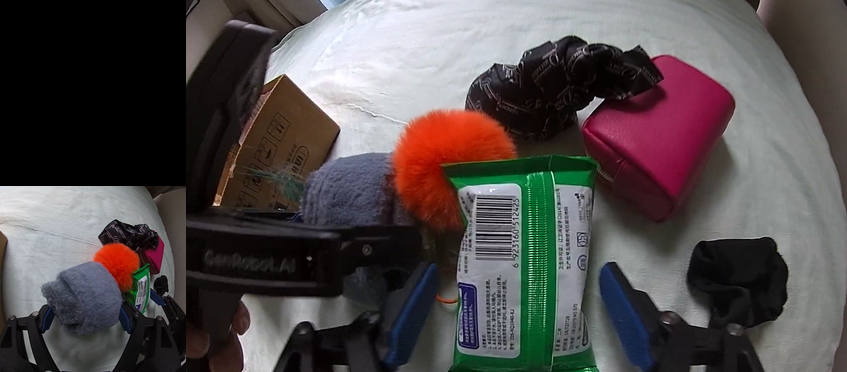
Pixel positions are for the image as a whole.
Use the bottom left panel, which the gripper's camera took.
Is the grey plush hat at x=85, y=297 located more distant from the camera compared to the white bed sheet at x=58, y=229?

no

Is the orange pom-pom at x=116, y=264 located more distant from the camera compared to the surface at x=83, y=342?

no

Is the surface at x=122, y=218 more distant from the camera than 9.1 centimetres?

yes

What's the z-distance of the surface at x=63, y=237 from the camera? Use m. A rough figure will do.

0.12 metres

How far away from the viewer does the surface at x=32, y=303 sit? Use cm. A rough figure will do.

10 centimetres

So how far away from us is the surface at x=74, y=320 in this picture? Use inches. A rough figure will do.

3 inches

